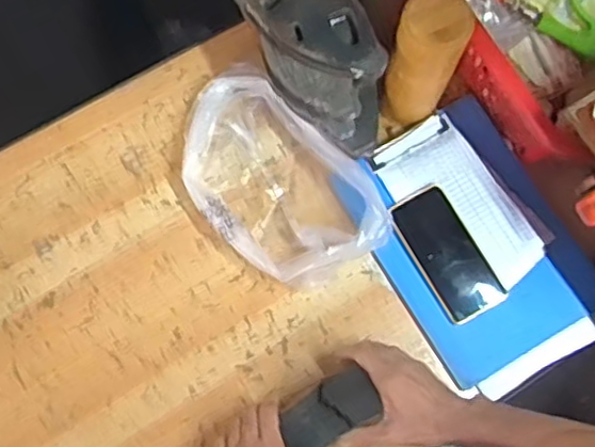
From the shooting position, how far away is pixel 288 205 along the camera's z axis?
88.4 cm

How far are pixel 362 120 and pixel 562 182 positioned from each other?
0.28m

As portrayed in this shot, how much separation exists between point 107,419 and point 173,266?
19.8 cm

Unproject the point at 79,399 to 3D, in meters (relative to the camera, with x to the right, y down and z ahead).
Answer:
(-0.259, 0.209, 0.804)

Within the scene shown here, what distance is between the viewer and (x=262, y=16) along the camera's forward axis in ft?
2.55

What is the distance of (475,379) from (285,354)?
23.1 cm

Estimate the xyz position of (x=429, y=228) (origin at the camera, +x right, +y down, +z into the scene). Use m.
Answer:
(0.165, 0.007, 0.848)

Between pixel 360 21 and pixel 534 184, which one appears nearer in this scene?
pixel 360 21

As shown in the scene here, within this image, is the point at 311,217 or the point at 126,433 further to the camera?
the point at 311,217

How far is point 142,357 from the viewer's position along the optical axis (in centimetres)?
81.8

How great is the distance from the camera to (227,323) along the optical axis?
2.728 feet

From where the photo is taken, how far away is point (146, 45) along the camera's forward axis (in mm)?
1559

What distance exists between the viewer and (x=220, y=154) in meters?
0.89

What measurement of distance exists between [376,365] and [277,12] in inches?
16.32

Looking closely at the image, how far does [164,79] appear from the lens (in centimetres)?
92.6

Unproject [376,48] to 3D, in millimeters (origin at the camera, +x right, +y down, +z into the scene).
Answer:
(90, -198, 764)

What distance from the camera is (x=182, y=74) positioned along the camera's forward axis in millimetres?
930

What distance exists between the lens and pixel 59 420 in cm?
79.6

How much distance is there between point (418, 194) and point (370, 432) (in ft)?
1.00

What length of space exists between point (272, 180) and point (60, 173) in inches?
10.90
